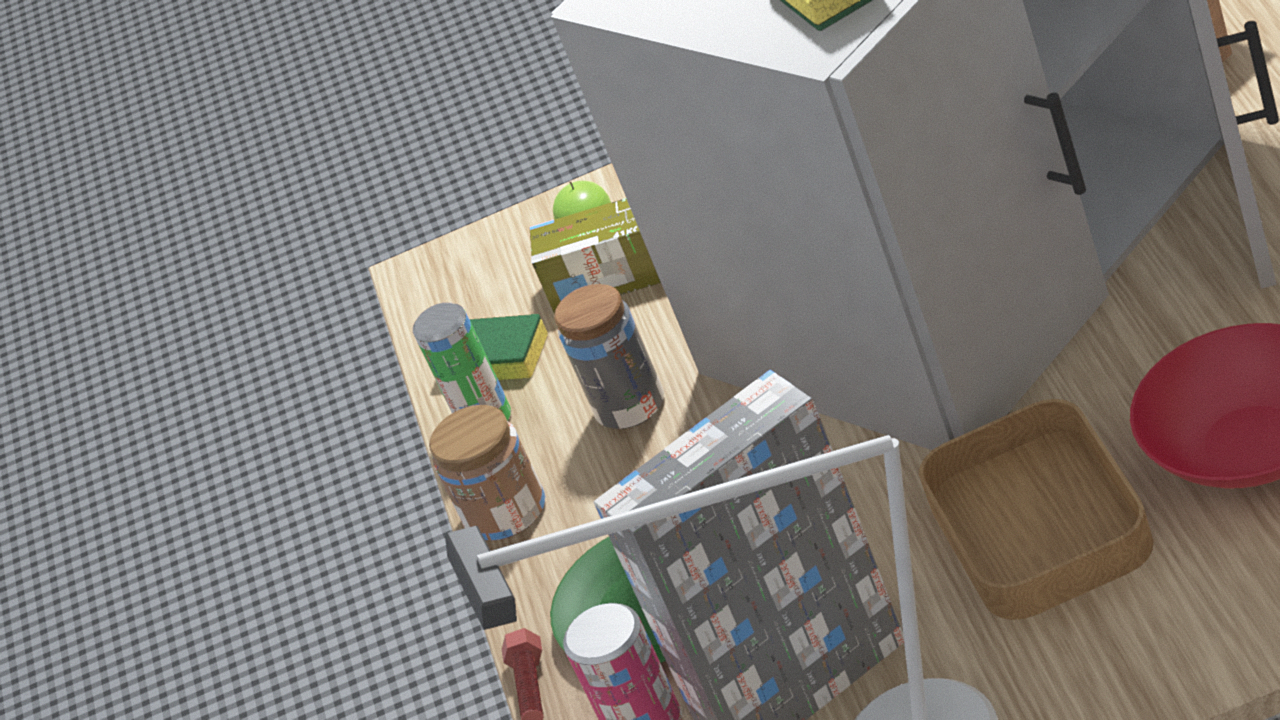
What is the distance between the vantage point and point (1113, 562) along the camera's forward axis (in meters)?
2.52

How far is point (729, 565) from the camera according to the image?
7.864ft

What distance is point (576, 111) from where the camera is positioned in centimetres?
454.6

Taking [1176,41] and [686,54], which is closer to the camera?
[686,54]

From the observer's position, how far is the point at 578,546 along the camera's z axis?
2.77m

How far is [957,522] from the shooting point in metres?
2.63

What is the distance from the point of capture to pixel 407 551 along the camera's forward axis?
3933mm

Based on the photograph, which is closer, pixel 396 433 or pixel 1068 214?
pixel 1068 214

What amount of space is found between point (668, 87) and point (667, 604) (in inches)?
18.39

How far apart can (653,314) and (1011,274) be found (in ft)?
1.45

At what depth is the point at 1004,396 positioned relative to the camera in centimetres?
270.0

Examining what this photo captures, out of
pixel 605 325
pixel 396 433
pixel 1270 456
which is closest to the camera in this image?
pixel 1270 456

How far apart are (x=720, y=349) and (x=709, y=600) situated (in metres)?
0.47

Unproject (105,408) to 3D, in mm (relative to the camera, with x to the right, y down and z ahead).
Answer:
(-760, 69, 4370)

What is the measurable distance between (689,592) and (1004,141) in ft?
1.66

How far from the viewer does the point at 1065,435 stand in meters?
2.67

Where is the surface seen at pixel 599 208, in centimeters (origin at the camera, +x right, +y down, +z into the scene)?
(-4.0, -14.9, 301.5)
